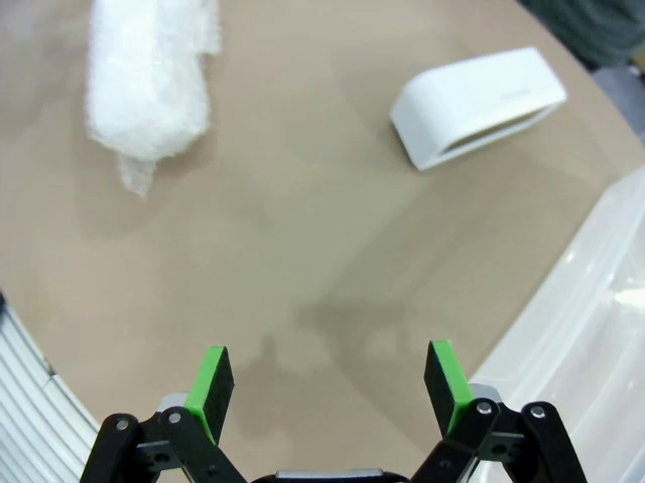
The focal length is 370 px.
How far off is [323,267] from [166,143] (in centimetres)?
13.7

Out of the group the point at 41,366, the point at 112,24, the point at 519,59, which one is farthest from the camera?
the point at 41,366

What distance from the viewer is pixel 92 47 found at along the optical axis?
0.189 meters

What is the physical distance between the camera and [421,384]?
0.260 meters

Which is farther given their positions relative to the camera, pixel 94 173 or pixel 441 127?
pixel 94 173

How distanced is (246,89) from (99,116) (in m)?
0.125

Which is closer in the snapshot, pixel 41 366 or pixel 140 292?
pixel 140 292

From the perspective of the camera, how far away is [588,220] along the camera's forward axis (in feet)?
0.897

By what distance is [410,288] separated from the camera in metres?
0.267

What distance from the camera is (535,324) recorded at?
22.9cm

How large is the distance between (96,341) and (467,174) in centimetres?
32.6

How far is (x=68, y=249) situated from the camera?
24.7 centimetres

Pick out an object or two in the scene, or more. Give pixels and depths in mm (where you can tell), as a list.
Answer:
- clear plastic tub (605, 292)
- bare clock (479, 106): 210 mm

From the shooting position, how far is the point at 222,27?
277 mm

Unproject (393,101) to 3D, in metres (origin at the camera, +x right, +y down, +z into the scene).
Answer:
(0.058, -0.122, 0.282)

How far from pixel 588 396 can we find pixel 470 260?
0.646 feet

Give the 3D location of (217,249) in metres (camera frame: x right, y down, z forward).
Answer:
(-0.077, 0.000, 0.258)

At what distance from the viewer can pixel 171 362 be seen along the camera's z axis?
0.246 meters
